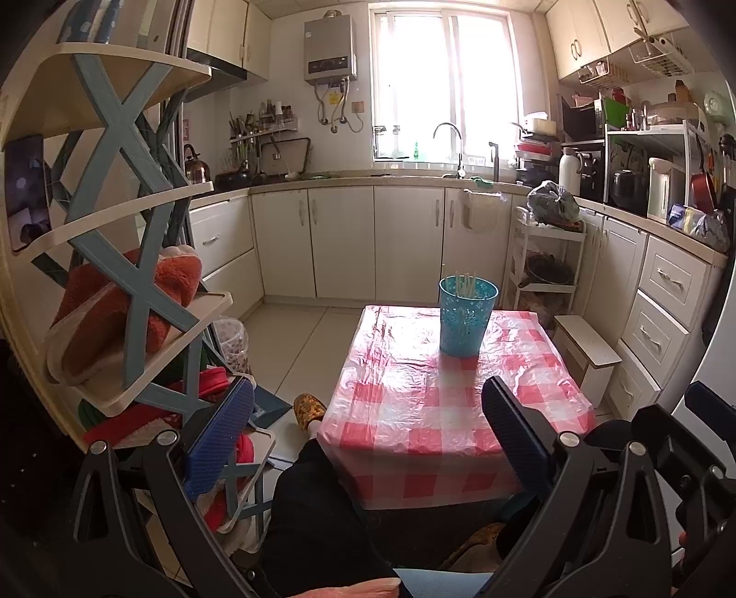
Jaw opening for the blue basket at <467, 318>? 11.4 cm
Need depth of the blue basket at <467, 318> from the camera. 58.4 cm
